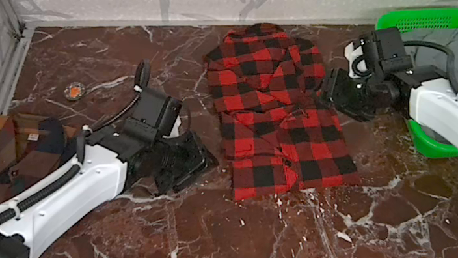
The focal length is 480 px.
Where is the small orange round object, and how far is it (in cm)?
(73, 91), 110.9 cm
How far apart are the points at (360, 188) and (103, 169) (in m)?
0.582
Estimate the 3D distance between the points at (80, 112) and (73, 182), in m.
0.558
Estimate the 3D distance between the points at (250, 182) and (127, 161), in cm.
37.5
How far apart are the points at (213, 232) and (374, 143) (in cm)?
39.5
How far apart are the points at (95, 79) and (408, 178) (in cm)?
72.9
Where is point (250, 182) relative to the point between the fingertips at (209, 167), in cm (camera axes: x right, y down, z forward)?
7.7, 4.0, 5.4
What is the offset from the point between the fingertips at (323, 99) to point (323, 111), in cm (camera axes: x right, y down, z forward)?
2.0, 3.3, 9.6
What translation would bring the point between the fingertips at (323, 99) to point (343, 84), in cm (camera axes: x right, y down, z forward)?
1.7, -3.3, -9.8
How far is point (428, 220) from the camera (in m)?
0.917
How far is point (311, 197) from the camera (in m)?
0.948
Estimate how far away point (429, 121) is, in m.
0.650
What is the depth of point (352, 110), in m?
0.853
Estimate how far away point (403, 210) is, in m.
0.933
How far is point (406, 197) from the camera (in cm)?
95.0
